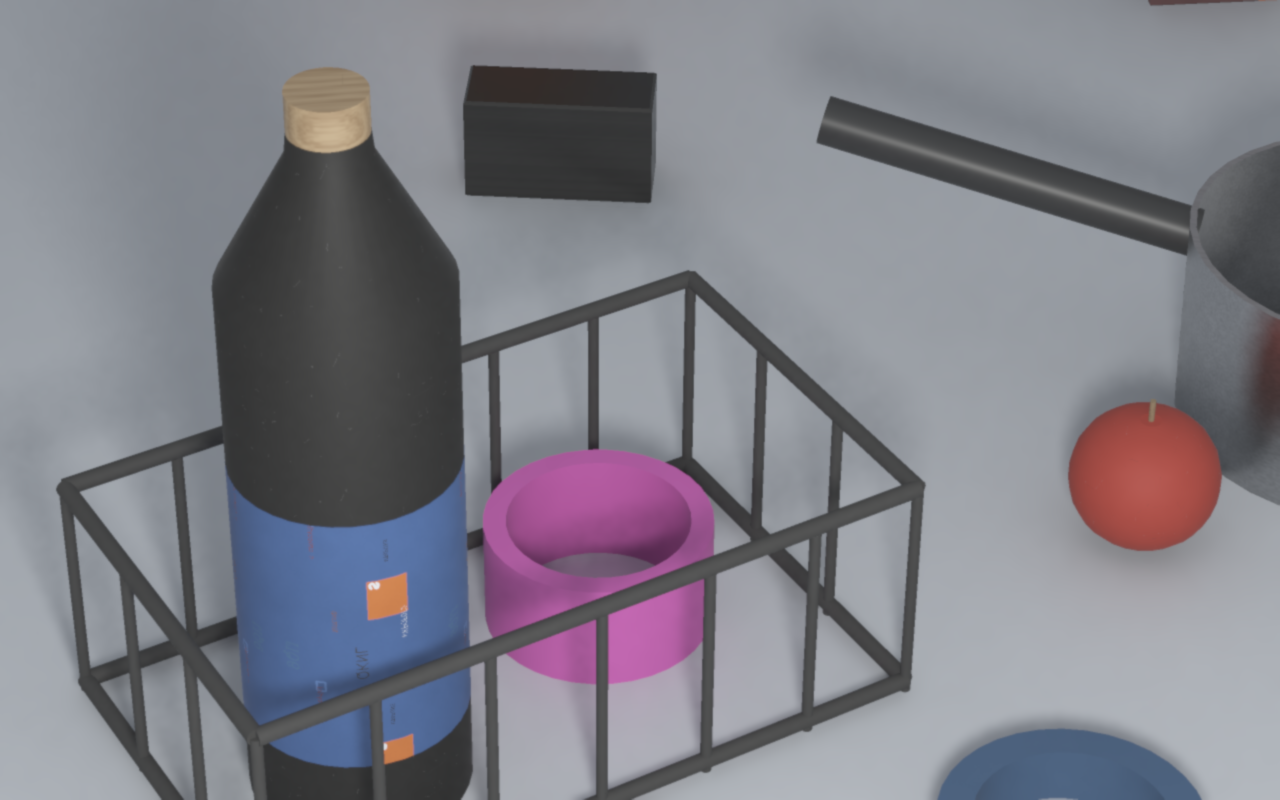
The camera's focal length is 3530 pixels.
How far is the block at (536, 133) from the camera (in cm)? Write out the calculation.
Actual size ≈ 9.2 cm
Opposite edges: (464, 130), (655, 138)
Size in pixels = √((655 − 464)² + (138 − 130)²) = 191 px
Depth = focal length × actual size ÷ size in pixels = 3530 × 9.2 ÷ 191 = 170.0 cm
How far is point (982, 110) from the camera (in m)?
1.794
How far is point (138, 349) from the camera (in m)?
1.619
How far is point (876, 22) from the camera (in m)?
1.865
